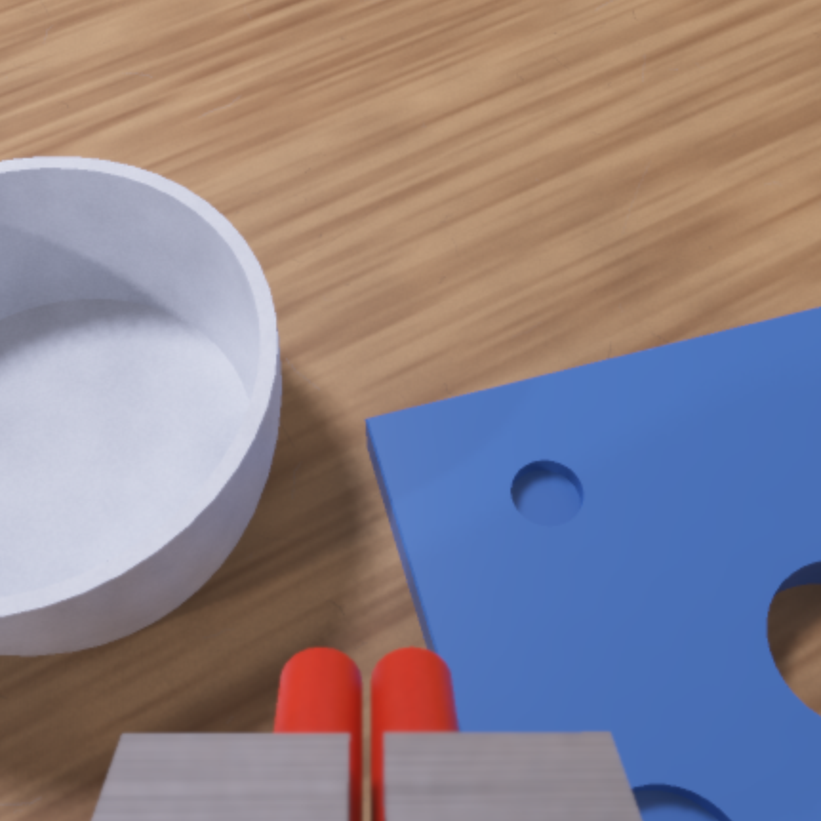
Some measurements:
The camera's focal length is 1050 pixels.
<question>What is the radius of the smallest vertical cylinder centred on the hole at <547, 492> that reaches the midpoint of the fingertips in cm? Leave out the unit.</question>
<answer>8</answer>
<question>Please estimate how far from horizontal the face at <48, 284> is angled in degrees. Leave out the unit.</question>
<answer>75</answer>
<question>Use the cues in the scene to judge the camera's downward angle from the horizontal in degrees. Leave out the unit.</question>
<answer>60</answer>
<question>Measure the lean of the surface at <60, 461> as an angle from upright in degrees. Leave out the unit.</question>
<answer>90</answer>
